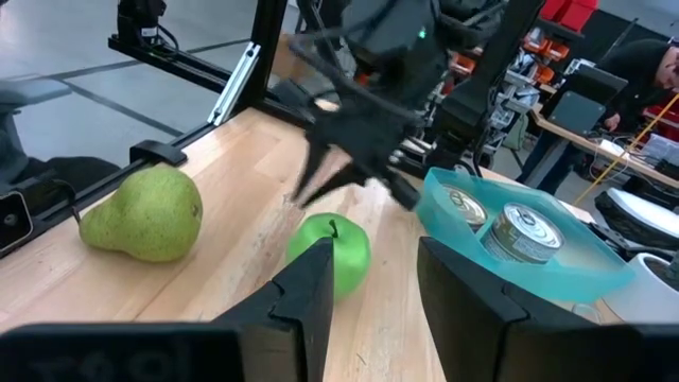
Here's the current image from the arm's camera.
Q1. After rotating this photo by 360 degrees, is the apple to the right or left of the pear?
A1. Right.

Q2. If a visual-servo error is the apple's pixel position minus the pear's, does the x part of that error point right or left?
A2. Right.

